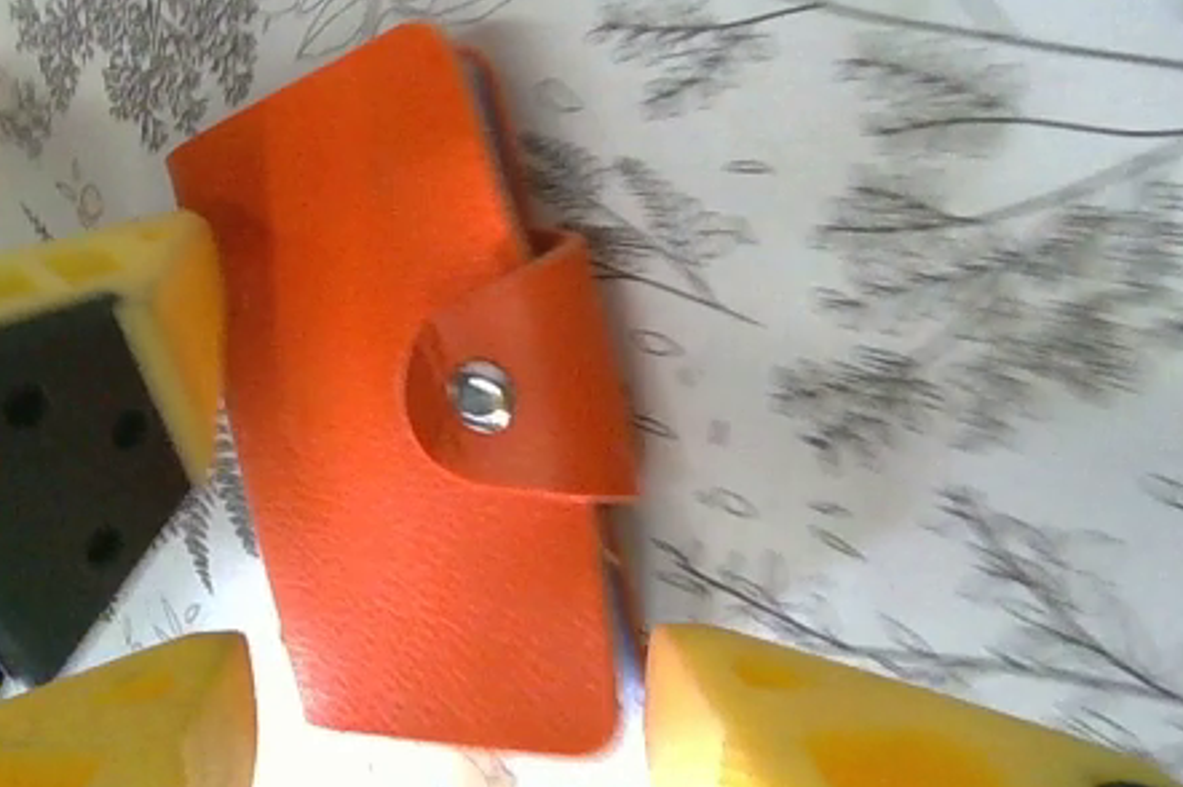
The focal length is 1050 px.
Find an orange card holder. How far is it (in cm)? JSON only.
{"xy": [426, 402], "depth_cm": 13.8}
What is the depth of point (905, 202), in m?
0.121
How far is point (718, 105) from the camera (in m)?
0.133
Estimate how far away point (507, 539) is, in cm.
13.8
